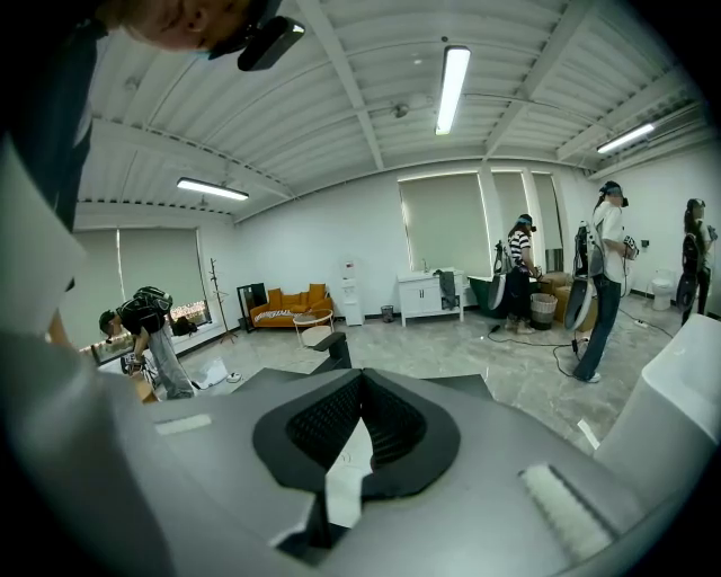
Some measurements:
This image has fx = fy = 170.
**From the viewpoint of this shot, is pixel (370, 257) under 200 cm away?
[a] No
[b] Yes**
a

